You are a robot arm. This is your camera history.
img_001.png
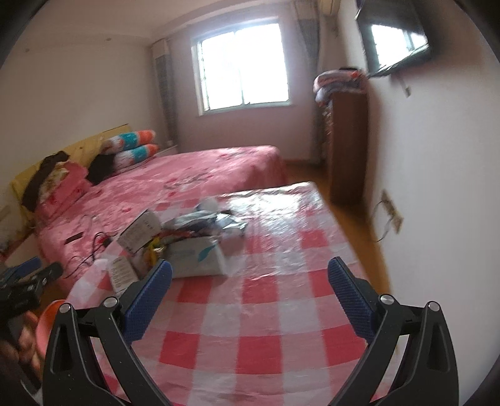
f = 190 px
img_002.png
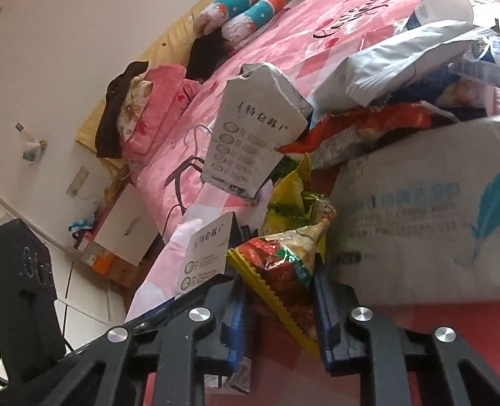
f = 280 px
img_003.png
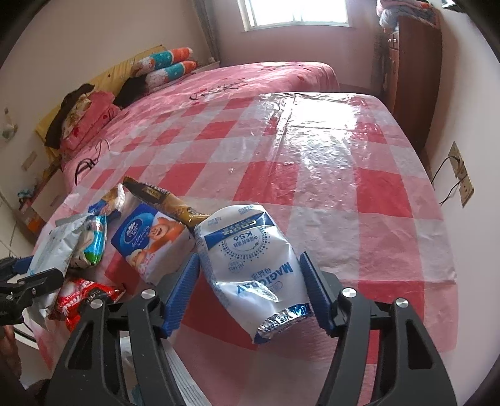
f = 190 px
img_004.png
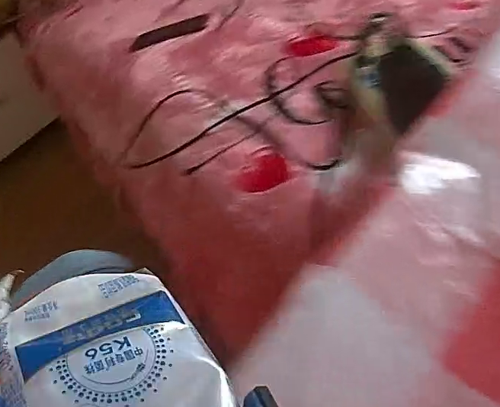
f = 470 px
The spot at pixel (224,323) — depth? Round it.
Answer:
0.37 m.
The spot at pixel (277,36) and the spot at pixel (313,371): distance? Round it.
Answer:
0.54 m.
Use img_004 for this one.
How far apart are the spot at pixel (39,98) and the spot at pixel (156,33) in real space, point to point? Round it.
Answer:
1.07 m.
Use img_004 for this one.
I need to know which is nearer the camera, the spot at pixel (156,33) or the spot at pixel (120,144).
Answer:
The spot at pixel (120,144).
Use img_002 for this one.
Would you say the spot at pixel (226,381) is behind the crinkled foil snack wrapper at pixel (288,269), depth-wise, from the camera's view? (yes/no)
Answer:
Yes.
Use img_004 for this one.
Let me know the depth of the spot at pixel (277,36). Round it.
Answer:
0.62 m.
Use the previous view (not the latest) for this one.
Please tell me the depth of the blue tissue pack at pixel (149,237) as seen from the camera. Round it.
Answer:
0.13 m.
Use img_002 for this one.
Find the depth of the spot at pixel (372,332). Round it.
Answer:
0.06 m.
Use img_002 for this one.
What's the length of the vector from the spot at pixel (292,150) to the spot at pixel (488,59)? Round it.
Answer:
0.13 m.
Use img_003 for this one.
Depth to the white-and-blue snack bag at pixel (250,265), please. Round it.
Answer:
0.10 m.
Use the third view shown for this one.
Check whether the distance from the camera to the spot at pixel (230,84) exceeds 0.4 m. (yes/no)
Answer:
Yes.
